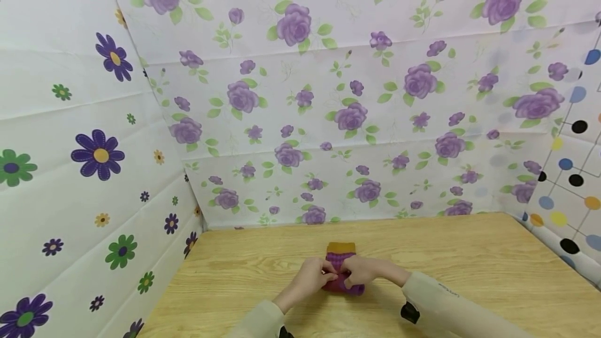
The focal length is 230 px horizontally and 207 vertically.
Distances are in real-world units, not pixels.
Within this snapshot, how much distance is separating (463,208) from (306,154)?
535mm

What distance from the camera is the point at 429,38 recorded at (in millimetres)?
536

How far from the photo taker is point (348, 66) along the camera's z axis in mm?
566

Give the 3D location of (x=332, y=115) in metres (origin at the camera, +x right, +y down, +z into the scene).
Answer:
(0.081, -0.164, 0.623)

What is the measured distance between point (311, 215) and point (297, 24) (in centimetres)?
59.2

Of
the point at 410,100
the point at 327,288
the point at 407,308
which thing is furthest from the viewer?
the point at 410,100

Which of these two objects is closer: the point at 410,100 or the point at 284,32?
the point at 284,32

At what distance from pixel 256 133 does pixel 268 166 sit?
117 millimetres

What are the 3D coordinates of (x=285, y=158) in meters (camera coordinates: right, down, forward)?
(-0.051, -0.039, 0.687)

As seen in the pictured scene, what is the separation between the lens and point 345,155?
0.675 metres

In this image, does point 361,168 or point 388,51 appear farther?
point 361,168

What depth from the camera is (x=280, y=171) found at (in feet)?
2.323

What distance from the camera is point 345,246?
643mm

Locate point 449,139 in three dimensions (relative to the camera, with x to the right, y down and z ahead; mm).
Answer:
(412, -95, 643)

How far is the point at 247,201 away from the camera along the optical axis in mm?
760

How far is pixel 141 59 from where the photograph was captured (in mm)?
536

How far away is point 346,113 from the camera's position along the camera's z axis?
619 millimetres

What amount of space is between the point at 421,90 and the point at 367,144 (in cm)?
19.8

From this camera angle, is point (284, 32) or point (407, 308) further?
point (284, 32)

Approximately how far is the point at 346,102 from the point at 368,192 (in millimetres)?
320

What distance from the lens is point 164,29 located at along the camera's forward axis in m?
0.520

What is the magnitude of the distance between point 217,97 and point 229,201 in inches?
14.23

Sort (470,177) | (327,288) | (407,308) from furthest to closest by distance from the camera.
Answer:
(470,177) → (327,288) → (407,308)
